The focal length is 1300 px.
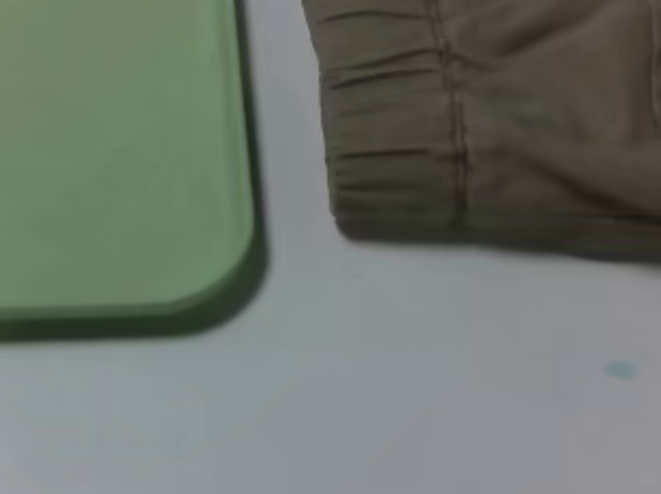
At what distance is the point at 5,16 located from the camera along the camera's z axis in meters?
0.470

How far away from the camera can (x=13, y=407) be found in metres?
0.385

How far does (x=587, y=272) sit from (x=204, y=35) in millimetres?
159

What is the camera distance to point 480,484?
0.389 meters

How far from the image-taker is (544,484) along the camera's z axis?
15.40 inches

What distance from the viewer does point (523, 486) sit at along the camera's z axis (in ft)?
1.279

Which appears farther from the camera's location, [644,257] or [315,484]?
[644,257]

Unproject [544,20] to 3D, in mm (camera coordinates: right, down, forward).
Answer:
(70, -75, 445)

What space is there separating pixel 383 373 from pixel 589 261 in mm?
83

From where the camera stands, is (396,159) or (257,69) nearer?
(396,159)

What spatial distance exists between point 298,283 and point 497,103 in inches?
3.39

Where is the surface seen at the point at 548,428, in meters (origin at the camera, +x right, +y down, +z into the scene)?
(0.066, 0.055, 0.402)

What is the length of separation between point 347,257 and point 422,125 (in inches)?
1.92

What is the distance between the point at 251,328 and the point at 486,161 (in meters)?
0.091

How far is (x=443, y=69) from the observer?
43.7 centimetres

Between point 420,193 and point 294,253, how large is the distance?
4.6 cm

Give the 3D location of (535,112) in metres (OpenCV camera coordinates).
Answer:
(0.065, -0.043, 0.431)

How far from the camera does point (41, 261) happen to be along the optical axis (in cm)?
41.2

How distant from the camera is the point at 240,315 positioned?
0.413 m

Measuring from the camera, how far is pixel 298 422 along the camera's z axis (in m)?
0.393

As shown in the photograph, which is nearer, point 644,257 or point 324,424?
point 324,424
